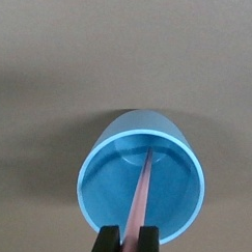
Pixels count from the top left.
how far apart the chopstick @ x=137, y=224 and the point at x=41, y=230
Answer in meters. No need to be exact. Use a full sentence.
The real-world distance between the chopstick @ x=137, y=224 and the point at x=41, y=230 is approximately 0.23 meters.
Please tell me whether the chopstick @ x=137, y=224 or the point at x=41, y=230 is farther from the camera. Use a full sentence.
Seen from the camera, of the chopstick @ x=137, y=224 and the point at x=41, y=230 the further one is the point at x=41, y=230.
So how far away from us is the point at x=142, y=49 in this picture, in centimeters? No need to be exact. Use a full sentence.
The point at x=142, y=49 appears at a camera distance of 32 centimeters.
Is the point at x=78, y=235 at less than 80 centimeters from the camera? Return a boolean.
True
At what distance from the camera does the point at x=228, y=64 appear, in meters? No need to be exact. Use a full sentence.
Measured from the camera, the point at x=228, y=64 is 0.32 meters away.
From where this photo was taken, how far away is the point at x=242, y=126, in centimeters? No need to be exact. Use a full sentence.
The distance between the lens and the point at x=242, y=126 is 34 centimeters.
